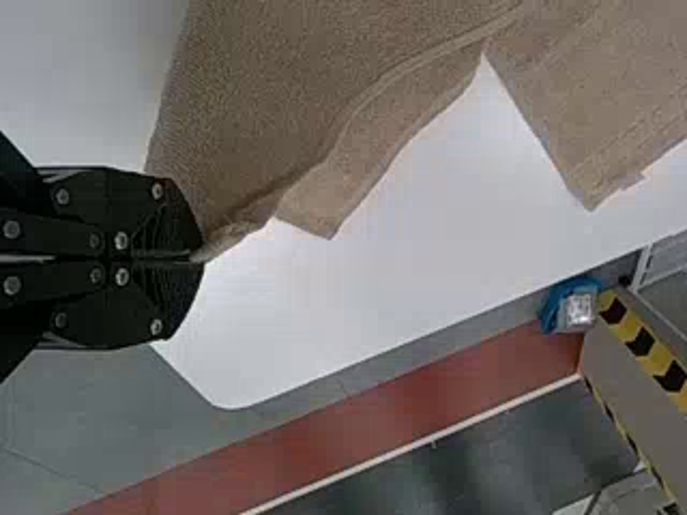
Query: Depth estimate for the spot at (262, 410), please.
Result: 2.166m.
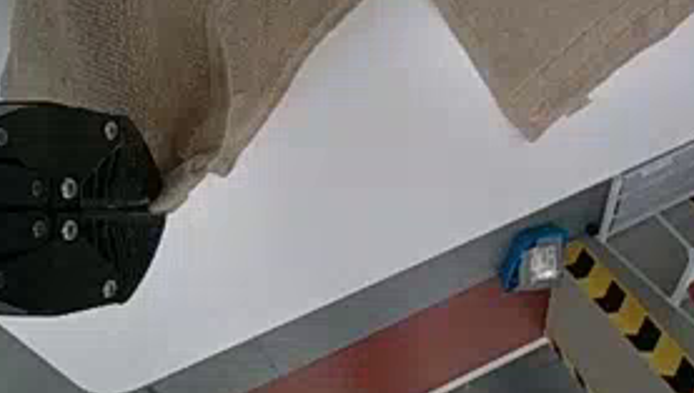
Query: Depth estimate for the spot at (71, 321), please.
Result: 0.444m.
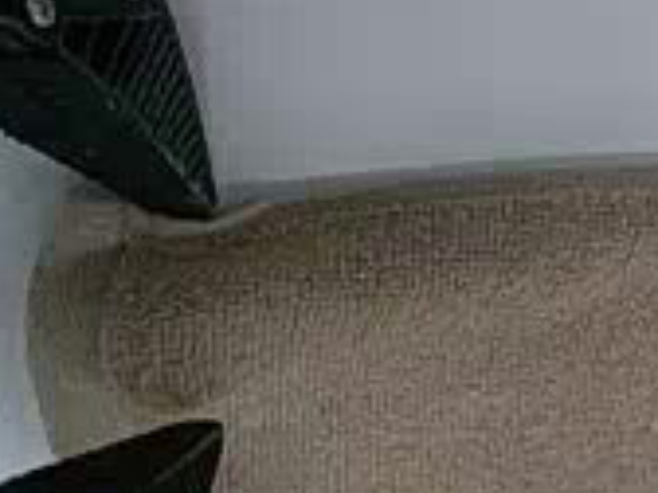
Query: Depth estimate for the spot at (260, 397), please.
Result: 0.224m.
